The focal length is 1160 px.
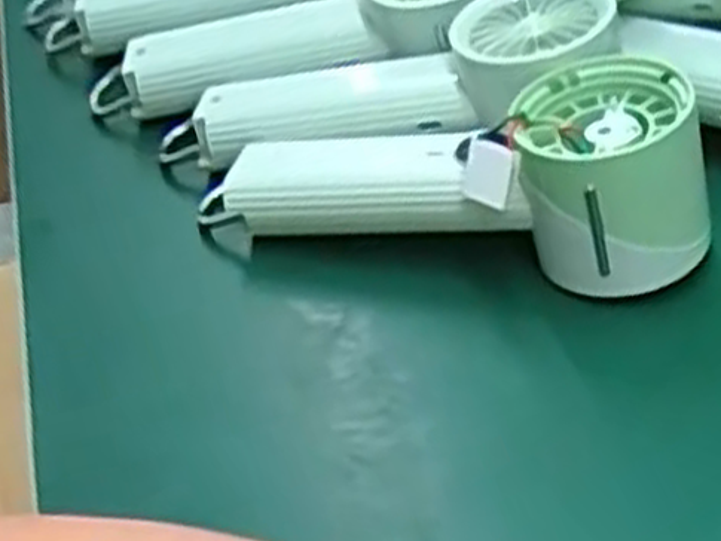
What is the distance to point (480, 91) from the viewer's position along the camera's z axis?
0.43 m

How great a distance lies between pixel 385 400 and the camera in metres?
0.38

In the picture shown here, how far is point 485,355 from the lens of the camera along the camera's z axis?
387 millimetres

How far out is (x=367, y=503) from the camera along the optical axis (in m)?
0.36

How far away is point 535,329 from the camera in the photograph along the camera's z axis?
15.63 inches

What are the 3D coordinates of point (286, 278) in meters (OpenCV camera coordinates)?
(-0.028, 0.003, 0.446)

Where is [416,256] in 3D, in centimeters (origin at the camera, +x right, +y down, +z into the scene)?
(2.1, -0.5, 42.6)

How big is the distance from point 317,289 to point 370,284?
2.1 centimetres

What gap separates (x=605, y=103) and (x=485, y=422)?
4.85 inches

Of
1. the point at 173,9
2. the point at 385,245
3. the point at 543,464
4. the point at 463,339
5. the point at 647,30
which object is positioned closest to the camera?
the point at 543,464

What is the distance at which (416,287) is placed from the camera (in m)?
0.42

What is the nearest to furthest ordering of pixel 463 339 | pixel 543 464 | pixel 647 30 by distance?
pixel 543 464 → pixel 463 339 → pixel 647 30

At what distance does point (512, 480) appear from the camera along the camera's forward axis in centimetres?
34.8

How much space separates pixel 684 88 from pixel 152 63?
249mm

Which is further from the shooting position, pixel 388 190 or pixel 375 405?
pixel 388 190

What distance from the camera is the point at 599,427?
36.0cm

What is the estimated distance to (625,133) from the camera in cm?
39.2

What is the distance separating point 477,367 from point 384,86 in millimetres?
145

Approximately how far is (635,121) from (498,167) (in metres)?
0.05

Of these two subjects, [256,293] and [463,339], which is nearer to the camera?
[463,339]

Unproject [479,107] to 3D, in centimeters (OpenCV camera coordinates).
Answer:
(4.4, -6.0, 42.7)

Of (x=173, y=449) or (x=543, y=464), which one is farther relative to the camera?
(x=173, y=449)

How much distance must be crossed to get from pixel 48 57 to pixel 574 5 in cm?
27.9
